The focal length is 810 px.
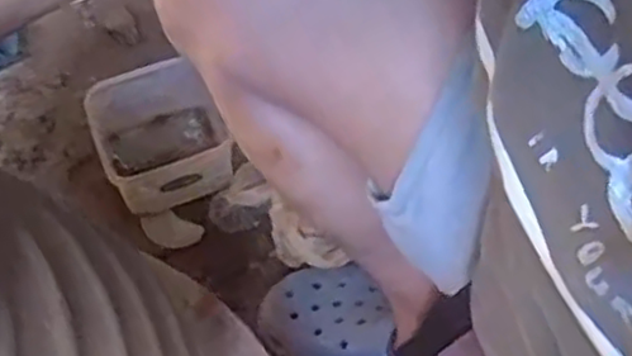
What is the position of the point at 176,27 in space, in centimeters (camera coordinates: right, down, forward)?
(-8.7, -9.4, 50.6)

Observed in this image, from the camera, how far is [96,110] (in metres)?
0.87

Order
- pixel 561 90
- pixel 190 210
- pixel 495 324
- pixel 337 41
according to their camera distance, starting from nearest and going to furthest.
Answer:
pixel 561 90, pixel 495 324, pixel 337 41, pixel 190 210

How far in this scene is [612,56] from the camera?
259mm

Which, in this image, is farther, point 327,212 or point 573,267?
point 327,212

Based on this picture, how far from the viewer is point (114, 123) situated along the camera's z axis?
88.9 centimetres

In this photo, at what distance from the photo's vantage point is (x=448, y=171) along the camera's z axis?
48.6 centimetres

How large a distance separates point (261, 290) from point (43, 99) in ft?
1.12

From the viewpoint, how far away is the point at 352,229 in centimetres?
56.1

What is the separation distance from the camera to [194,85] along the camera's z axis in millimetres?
902

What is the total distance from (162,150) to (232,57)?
1.562ft

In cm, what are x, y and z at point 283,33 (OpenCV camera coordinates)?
(-1.8, -8.0, 45.3)

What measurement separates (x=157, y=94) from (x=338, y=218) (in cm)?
40.7

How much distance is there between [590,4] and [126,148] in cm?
70.9

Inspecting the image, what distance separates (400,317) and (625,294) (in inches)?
14.72

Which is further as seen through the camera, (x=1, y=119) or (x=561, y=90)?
(x=1, y=119)

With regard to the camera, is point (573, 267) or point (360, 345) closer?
point (573, 267)

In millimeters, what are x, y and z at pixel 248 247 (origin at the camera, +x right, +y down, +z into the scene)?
(-71, 74, 854)

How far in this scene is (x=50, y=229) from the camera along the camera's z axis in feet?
0.94

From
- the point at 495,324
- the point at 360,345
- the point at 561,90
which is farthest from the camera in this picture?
the point at 360,345

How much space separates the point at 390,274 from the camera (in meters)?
0.59

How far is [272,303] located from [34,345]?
21.32 inches

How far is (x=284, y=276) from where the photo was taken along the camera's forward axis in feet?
2.63
